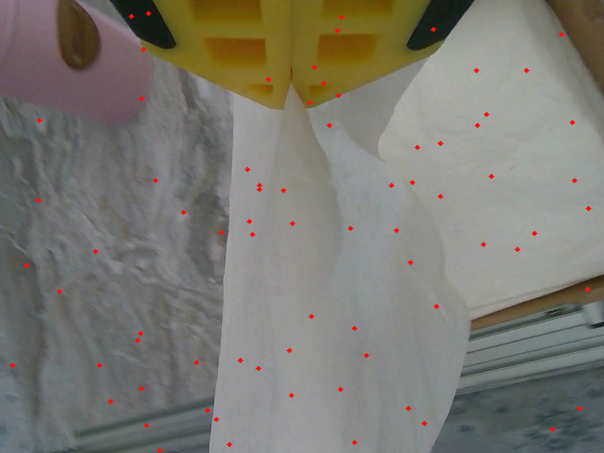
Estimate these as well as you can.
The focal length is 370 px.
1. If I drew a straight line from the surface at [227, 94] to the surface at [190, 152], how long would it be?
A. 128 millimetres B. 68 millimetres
B
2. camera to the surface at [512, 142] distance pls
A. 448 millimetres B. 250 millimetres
B
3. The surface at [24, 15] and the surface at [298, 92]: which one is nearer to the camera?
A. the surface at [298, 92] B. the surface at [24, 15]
A
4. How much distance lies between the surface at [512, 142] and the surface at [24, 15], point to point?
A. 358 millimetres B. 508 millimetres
A
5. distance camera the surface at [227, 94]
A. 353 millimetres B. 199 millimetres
A
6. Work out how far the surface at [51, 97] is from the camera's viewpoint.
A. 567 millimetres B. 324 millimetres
B
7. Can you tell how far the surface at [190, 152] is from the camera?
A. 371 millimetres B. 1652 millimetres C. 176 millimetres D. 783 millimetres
A
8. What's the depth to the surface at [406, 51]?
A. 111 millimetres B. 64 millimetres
B
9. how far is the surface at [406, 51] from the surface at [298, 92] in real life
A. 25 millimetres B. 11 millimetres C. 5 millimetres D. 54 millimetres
A
